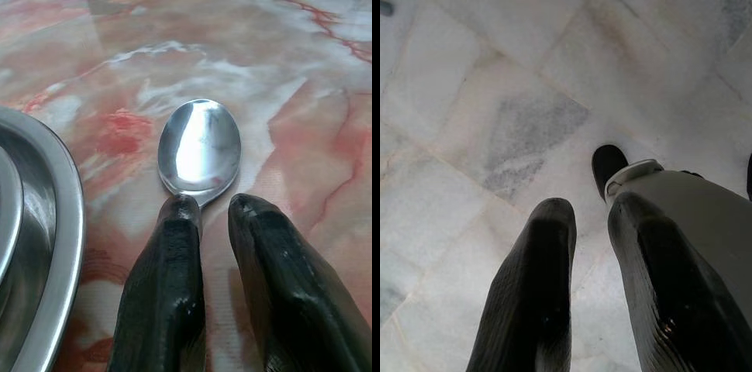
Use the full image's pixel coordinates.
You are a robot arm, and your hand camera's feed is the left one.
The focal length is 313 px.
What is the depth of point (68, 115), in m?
0.201
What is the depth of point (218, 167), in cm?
14.7
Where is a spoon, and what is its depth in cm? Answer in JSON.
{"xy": [199, 149], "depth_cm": 15.1}
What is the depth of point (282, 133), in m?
0.165
